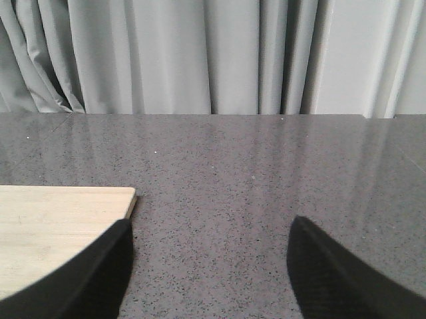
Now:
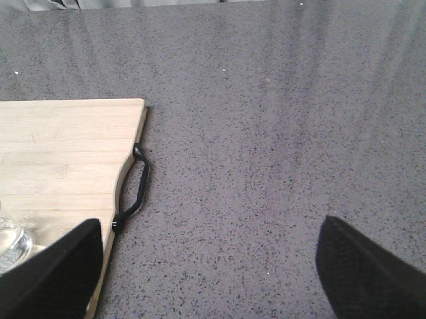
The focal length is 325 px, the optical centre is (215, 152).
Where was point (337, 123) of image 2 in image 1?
[319, 218]
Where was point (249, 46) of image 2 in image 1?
[236, 149]
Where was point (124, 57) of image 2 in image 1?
[121, 153]
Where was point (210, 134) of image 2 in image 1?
[197, 223]
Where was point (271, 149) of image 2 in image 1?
[257, 239]
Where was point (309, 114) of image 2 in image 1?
[293, 209]
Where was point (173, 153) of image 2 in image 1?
[158, 240]
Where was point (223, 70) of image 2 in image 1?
[212, 167]
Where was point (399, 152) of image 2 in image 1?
[380, 248]
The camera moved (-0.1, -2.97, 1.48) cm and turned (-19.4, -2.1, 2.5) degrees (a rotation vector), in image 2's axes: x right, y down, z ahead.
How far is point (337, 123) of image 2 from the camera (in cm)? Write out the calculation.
Same point in image 1: (319, 218)
Lens distortion: small
Without the rotation = (319, 218) rotated by (19.4, 2.1, -2.5) degrees = (332, 102)
Disparity in y = 102 - 123 = -21 px
Pixels from centre = 102 - 152 = -50 px
Depth = (focal length × move down - pixels from centre × move ahead) / disparity = (325 × (-2.97) - (-50) × 1.48) / (-21) = (-965.25 - (-74)) / (-21) = -891.25 / (-21) = 42.4 cm
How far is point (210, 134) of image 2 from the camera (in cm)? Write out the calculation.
Same point in image 1: (197, 223)
Lens distortion: small
Without the rotation = (197, 223) rotated by (19.4, 2.1, -2.5) degrees = (210, 112)
Disparity in y = 112 - 134 = -22 px
Pixels from centre = 112 - 152 = -40 px
Depth = (focal length × move down - pixels from centre × move ahead) / disparity = (325 × (-2.97) - (-40) × 1.48) / (-22) = (-965.25 - (-59.2)) / (-22) = -906.05 / (-22) = 41.2 cm
